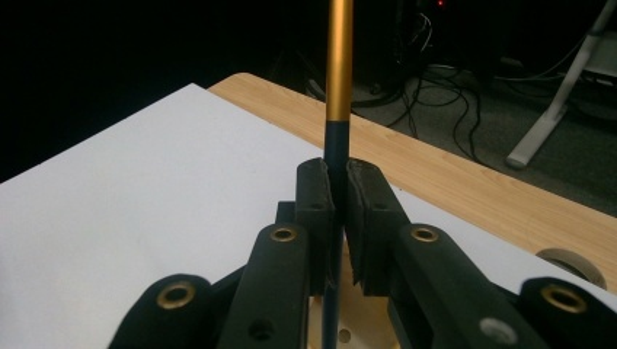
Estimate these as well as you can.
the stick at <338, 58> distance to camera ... 10.0 cm
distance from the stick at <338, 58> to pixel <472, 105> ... 167.7 cm
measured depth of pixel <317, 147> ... 41.1 cm
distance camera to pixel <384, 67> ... 160.7 cm
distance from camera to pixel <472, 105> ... 154.2 cm
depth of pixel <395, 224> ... 7.9 cm
